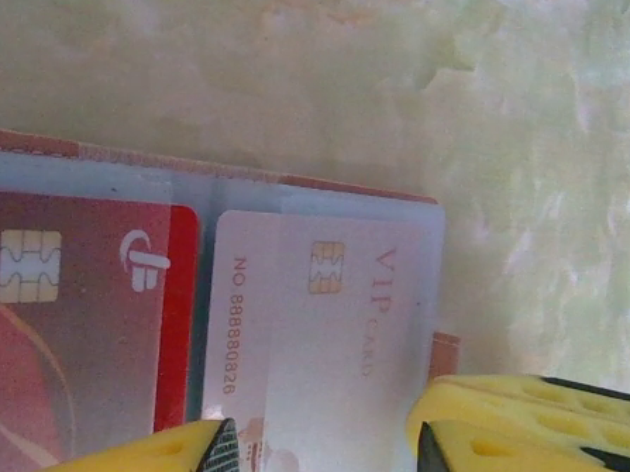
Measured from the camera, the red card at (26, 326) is 83 millimeters away.
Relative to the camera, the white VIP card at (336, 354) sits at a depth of 124 millimeters.
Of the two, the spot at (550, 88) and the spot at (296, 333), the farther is the spot at (550, 88).
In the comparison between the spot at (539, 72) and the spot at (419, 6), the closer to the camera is the spot at (419, 6).
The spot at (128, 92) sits 102 millimeters from the camera.
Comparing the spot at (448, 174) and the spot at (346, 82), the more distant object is the spot at (448, 174).
